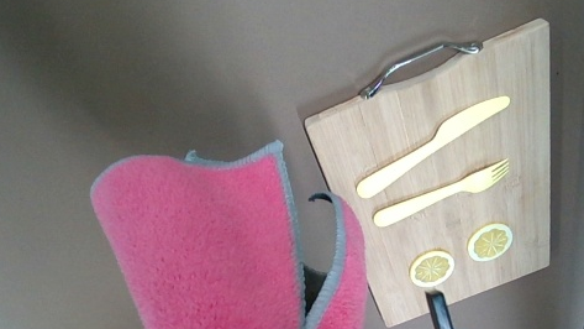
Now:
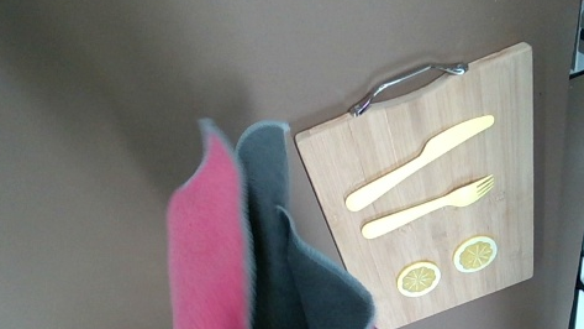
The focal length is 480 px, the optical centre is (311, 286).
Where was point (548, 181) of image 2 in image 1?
[565, 165]
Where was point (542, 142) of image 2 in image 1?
[559, 124]
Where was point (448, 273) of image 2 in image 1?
[462, 263]
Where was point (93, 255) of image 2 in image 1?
[100, 247]
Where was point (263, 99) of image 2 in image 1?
[271, 82]
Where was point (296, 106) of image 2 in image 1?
[305, 90]
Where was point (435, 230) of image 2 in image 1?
[448, 217]
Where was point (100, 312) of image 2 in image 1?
[108, 305]
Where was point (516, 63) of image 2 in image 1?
[533, 40]
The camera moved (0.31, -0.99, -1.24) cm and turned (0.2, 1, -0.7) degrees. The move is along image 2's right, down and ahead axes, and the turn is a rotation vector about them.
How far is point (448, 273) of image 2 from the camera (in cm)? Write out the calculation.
In image 1: (462, 263)
Lens distortion: small
Without the rotation = (462, 263) rotated by (-0.2, -1, 0.7) degrees = (453, 267)
Shift in y = 267 - 273 = -6 px, too small to triangulate
Depth ≈ 64.4 cm
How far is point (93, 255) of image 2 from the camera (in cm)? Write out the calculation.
In image 1: (100, 247)
Lens distortion: small
Without the rotation = (100, 247) rotated by (-0.2, -1, 0.7) degrees = (90, 246)
Shift in y = 246 - 255 = -9 px, too small to triangulate
Depth ≈ 52.8 cm
